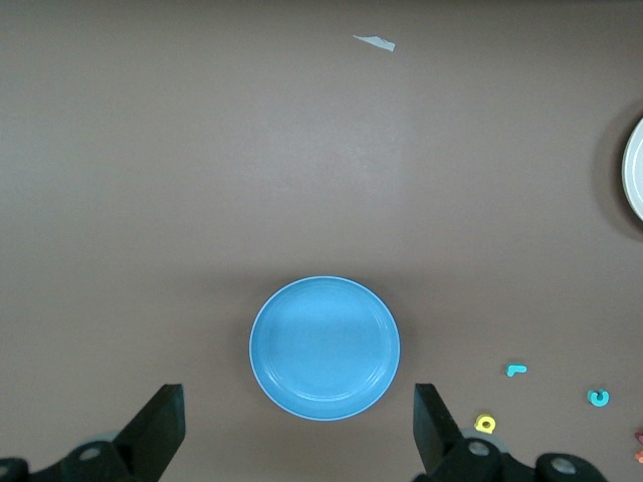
[request] Estimate the camera's range to point (x=69, y=328). Roughly is fine.
[reply] about 537 mm
[request] How much distance separates the camera from point (x=618, y=215)? Roughly is fine.
[reply] about 512 mm
[request] distance between point (x=121, y=32) and point (x=557, y=298)? Roughly is fine.
[reply] about 672 mm
[request] How far off is point (x=67, y=410) from point (x=618, y=215)? Roughly is fine.
[reply] about 805 mm
[request] What's the distance to point (x=339, y=215) from the camera position? Roughly is fine.
[reply] about 517 mm
